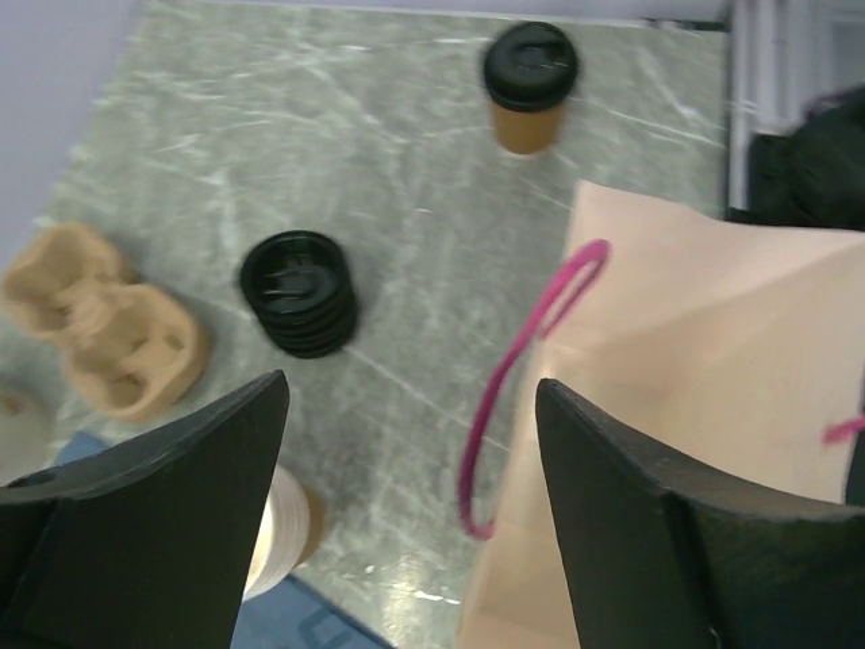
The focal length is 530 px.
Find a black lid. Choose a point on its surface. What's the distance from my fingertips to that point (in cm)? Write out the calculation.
Where the fingertips would meet: pixel (409, 390), depth ≈ 14.9 cm
Black lid: pixel (530, 64), depth ≈ 44.3 cm
Forward = object depth - fingertip depth = 44.3 - 14.9 = 29.4 cm
Right of the fingertips ≈ 9.0 cm
Down from the fingertips ≈ -24.0 cm
Distance = sqrt(forward^2 + right^2 + down^2) = sqrt(29.4^2 + 9.0^2 + (-24.0)^2) = 39.0 cm
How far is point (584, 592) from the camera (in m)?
0.105
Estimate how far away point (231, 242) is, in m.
0.537
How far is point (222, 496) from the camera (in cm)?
10.7
